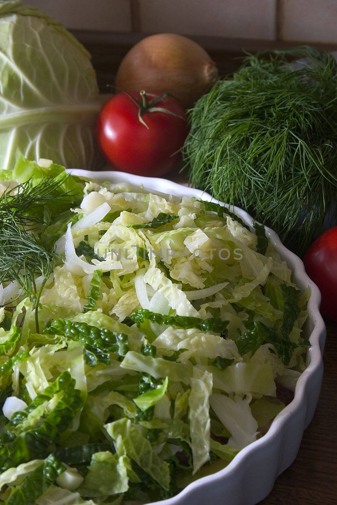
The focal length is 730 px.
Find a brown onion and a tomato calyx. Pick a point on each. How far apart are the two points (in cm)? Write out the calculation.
Brown onion: pixel (167, 68), depth ≈ 61.3 cm
Tomato calyx: pixel (150, 105), depth ≈ 57.9 cm
Difference across the image ≈ 4.1 cm
Depth difference = 61.3 - 57.9 = 3.4 cm
Total distance = √(difference across the image² + depth difference²) = √(4.1² + 3.4²) = 5.3 cm
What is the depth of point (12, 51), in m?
0.564
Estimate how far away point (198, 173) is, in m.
0.536
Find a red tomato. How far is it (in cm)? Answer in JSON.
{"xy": [140, 137], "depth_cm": 57.3}
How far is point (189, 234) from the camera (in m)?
0.445
